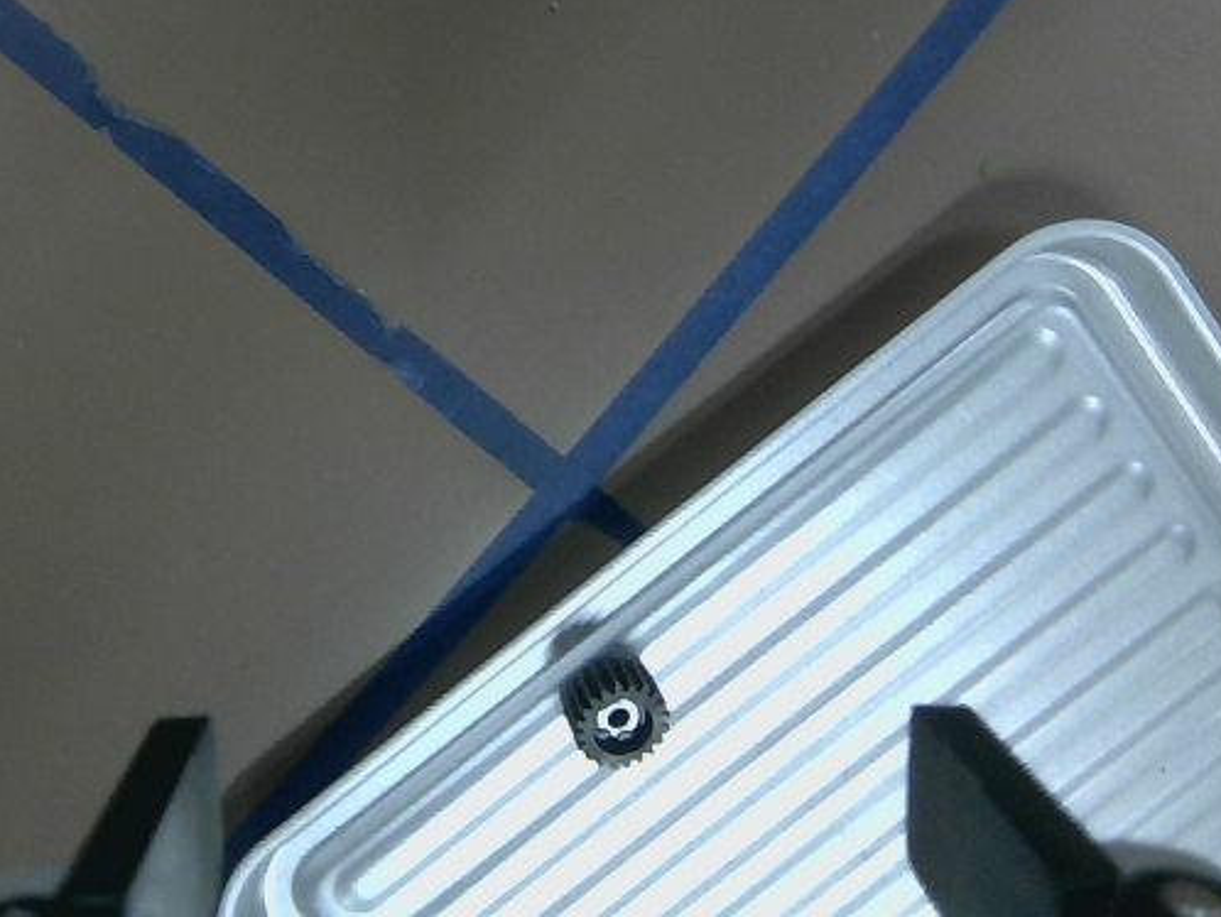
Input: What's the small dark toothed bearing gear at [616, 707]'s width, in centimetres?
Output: 2.0
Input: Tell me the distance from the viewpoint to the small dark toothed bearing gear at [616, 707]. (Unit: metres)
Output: 0.250
